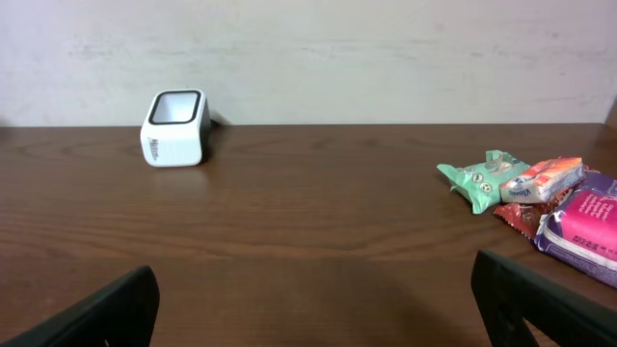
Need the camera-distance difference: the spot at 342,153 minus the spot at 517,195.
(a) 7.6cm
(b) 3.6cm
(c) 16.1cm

(c) 16.1cm

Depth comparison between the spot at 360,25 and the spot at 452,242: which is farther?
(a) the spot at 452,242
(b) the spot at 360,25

(b) the spot at 360,25

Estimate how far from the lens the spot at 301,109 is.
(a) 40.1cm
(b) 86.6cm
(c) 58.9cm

(c) 58.9cm

